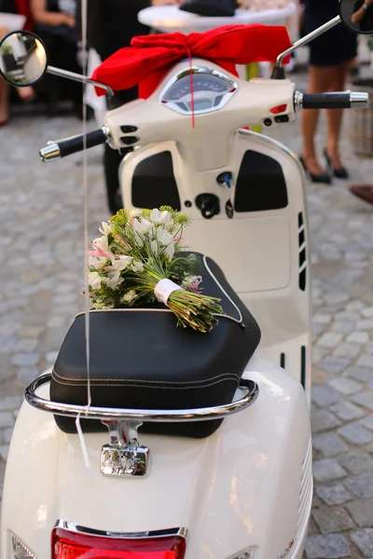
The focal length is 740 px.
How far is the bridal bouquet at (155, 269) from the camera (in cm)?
167.9
